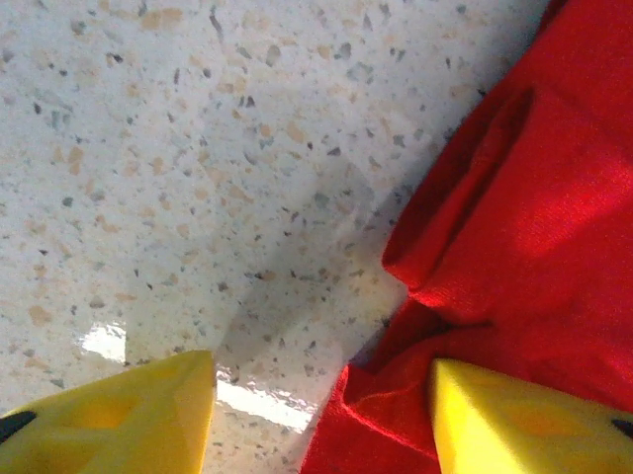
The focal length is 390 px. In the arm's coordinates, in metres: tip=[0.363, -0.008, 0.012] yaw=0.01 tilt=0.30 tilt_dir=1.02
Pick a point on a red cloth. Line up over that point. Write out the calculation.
Red cloth: at (510, 246)
Going straight down, the gripper lands at: (319, 369)
Offset right in the picture ≈ 0.042 m
Offset up in the picture ≈ 0.033 m
Picture right, in the arm's axes = (cos(yaw), sin(yaw)) = (cos(0.01), sin(0.01)) = (1.000, 0.010)
Picture up, in the arm's axes = (-sin(yaw), cos(yaw)) = (-0.010, 1.000)
Move = offset right · picture right + offset up · picture up = 0.042 · (1.000, 0.010) + 0.033 · (-0.010, 1.000) = (0.042, 0.033) m
Goal = tip + move = (0.363, -0.008) + (0.042, 0.033) = (0.405, 0.025) m
Length of the move = √(0.042² + 0.033²) = 0.053 m
Lined up before moving (within 0.02 m)? 0.053 ≥ 0.02, so no
